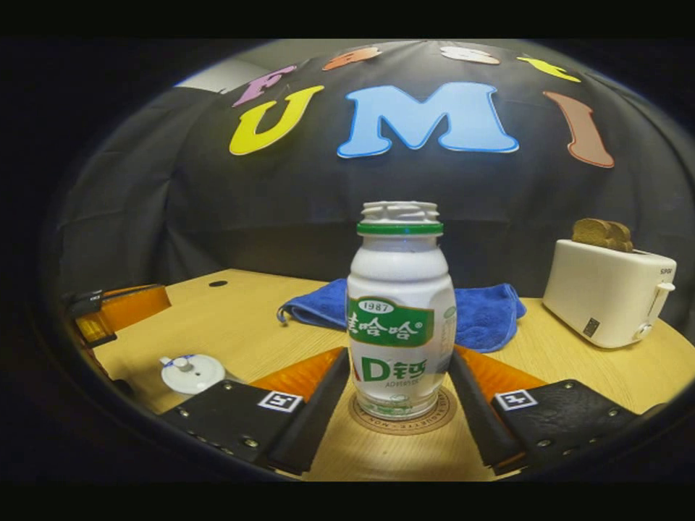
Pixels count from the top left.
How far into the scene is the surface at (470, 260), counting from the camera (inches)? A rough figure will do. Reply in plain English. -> About 15 inches from the camera.
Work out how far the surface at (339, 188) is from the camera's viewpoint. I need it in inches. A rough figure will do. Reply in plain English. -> Its depth is about 18 inches.
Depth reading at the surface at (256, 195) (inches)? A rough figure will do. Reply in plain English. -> I'd say 23 inches.
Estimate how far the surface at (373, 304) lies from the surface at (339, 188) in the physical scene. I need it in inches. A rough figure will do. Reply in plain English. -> It comes to 17 inches.
